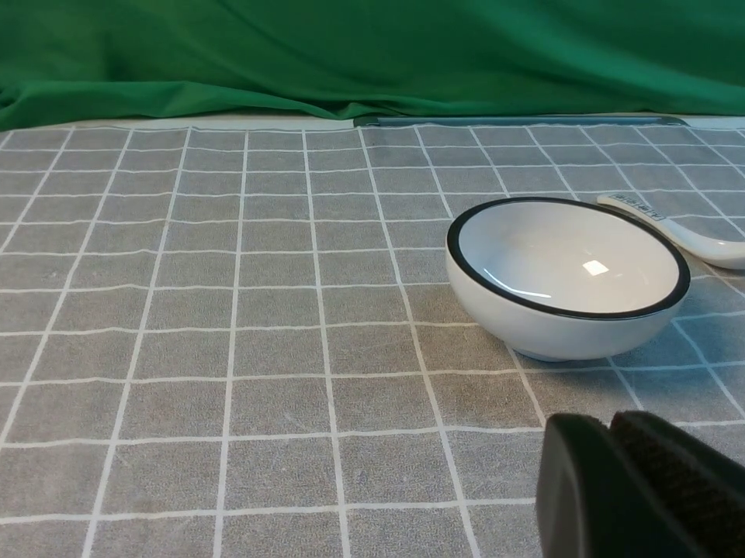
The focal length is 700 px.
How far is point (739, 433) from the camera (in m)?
0.32
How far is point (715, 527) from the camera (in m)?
0.09
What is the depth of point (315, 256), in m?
0.43
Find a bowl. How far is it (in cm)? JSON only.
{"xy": [572, 280], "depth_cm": 37.2}
